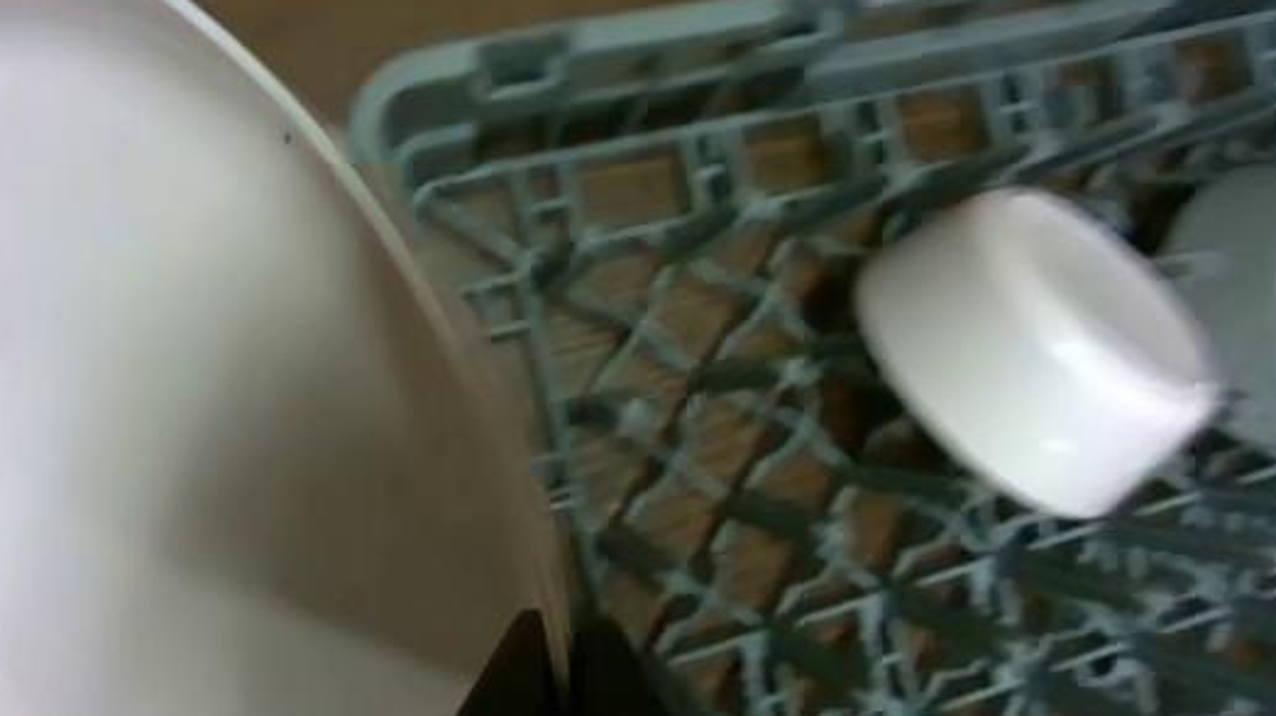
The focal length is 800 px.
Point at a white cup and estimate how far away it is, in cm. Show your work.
Pixel: (1040, 348)
Edges: (932, 222), (1148, 475)
Size in the image = √((1148 − 932)² + (475 − 222)²) = 333 px
True size ≈ 10.3 cm
Depth = focal length × true size ÷ size in the image = 800 × 10.3 ÷ 333 = 24.7 cm
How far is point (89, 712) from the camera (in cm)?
13.9
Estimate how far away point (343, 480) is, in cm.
12.1
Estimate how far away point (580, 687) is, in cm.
7.7
